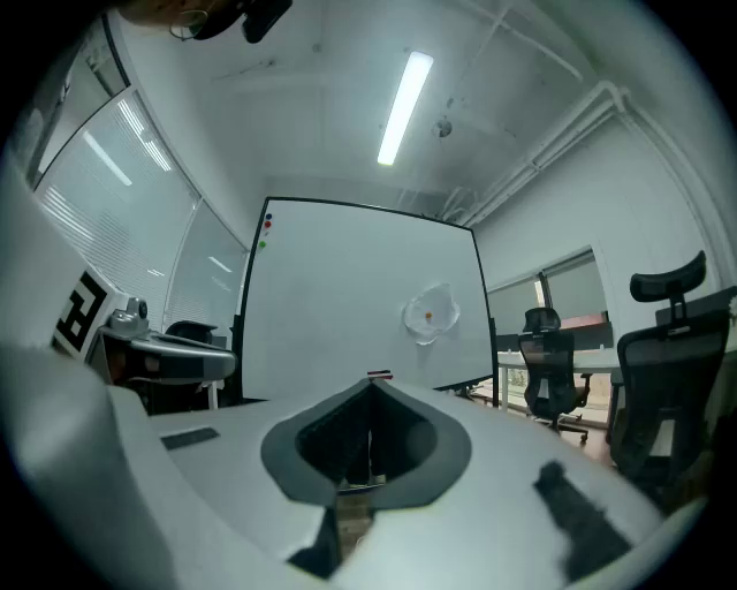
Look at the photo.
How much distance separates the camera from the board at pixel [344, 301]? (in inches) 27.3
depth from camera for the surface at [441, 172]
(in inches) 92.8
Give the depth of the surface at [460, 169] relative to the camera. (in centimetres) 226.5
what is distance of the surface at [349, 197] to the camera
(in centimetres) 296.1
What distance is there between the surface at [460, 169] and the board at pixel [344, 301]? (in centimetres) 297.5
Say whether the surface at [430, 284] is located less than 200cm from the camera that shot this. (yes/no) Yes
